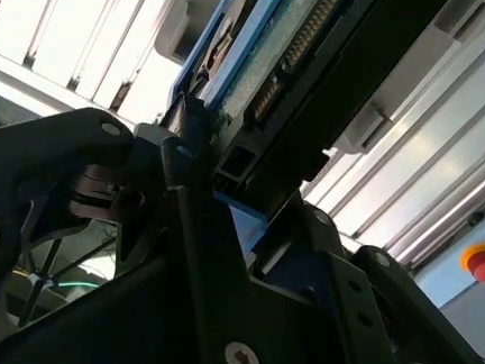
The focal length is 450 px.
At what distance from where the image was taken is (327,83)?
0.105m

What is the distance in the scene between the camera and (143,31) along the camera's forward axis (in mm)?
349

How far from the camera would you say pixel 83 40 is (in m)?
0.350

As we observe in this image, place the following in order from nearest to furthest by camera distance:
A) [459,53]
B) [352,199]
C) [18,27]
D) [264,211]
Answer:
[264,211]
[18,27]
[459,53]
[352,199]

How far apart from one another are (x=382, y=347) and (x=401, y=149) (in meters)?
0.367

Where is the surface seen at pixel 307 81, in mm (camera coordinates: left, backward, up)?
(-15, -106, 24)

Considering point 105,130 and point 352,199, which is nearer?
point 105,130

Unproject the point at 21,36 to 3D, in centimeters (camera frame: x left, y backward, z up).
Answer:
(18.0, -34.3, 11.9)

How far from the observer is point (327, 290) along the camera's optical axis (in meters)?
0.097

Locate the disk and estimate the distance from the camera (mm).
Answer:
[326, 27], 101 mm

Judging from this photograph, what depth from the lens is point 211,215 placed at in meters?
0.094

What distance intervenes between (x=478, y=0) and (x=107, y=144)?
32.1 cm

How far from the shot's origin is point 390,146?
425 millimetres

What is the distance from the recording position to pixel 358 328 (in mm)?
87

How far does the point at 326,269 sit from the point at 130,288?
4.6cm

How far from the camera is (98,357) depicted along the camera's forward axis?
62 mm

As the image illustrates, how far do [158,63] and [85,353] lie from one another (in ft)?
1.087

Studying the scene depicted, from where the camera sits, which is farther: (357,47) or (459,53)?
(459,53)
